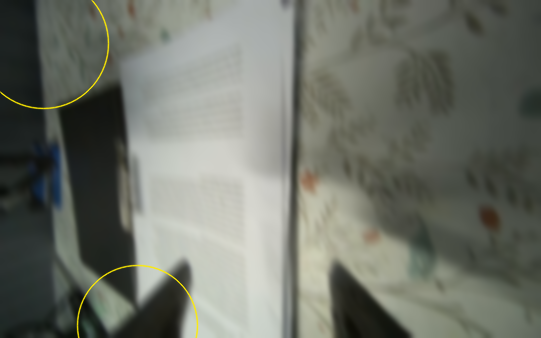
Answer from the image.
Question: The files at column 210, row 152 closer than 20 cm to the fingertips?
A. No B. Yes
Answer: B

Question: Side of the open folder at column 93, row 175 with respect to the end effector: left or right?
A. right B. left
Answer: B

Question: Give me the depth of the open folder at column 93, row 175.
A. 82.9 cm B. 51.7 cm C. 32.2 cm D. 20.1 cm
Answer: C

